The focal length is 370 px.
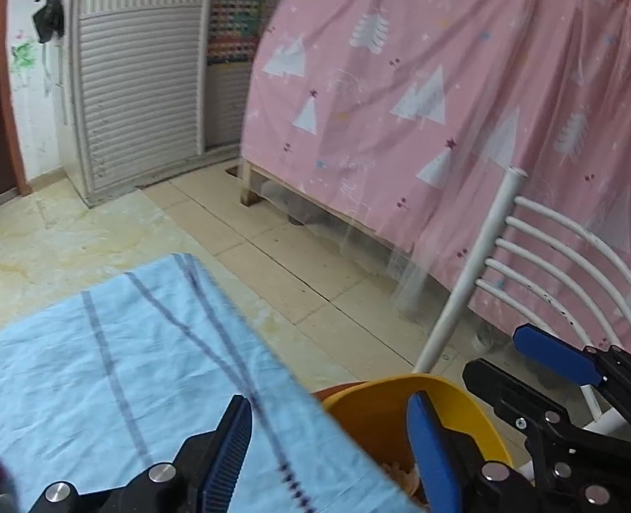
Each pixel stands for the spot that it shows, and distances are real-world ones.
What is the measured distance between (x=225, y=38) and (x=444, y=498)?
2.282m

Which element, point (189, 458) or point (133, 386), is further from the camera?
point (133, 386)

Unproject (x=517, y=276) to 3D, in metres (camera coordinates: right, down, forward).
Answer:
(0.285, 0.020, 0.461)

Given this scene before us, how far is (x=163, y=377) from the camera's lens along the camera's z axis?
0.758 feet

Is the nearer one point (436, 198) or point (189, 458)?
point (189, 458)

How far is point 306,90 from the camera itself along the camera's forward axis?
53.52 inches

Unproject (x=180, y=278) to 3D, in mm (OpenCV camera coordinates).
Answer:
(-120, 17, 311)

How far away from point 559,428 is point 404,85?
1.262 metres

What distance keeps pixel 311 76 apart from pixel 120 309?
1.310m

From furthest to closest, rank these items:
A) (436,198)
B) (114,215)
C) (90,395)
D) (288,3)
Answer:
(114,215)
(288,3)
(436,198)
(90,395)

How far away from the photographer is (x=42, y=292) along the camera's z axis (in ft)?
3.984

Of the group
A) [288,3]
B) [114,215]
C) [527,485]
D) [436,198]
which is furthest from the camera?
[114,215]

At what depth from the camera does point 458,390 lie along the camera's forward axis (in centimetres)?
38.5

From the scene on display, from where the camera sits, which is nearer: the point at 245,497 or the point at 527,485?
the point at 527,485

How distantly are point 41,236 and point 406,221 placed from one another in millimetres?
1728

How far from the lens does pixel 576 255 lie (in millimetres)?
387

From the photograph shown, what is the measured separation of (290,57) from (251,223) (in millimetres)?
797

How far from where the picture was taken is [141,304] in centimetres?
28.0

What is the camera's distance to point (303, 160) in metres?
1.470

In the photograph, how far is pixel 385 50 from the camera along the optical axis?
1152mm

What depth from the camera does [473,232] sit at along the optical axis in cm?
110.6

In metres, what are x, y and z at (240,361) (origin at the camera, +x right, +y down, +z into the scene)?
(-0.055, 0.074, 0.251)

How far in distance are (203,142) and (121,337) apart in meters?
2.073
